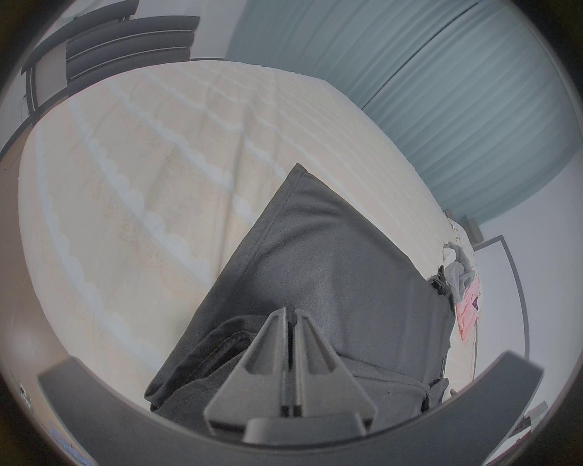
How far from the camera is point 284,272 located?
0.142 m

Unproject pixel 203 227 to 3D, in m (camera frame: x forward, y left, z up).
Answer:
(0.124, 0.074, 0.005)

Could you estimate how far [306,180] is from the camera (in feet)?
0.669

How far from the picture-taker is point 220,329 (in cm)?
9.4

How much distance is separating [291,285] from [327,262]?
53mm

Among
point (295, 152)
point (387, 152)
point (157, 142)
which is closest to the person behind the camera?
point (157, 142)

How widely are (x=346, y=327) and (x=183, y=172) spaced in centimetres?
23.1

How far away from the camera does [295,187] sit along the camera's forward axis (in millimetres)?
191

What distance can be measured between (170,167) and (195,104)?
14.4 cm

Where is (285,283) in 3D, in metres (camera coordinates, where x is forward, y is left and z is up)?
(0.138, 0.005, -0.046)

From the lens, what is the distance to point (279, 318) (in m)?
0.080

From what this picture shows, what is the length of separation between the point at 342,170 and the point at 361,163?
0.376ft

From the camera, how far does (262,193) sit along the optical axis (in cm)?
16.8

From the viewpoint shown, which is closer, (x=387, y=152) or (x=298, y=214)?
(x=298, y=214)

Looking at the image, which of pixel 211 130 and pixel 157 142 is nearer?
pixel 157 142

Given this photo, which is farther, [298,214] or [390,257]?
[390,257]

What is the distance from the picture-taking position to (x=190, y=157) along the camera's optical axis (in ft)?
0.461

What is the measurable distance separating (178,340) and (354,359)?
16.9 centimetres

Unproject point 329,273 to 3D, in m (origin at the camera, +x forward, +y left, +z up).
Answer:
(0.165, -0.041, -0.045)

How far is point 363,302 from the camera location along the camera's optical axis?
17.2cm

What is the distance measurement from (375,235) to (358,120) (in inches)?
26.55

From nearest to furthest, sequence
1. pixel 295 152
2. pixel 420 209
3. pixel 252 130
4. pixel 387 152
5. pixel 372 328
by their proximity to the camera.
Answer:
pixel 372 328 < pixel 252 130 < pixel 295 152 < pixel 420 209 < pixel 387 152

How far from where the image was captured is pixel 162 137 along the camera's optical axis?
0.430 feet
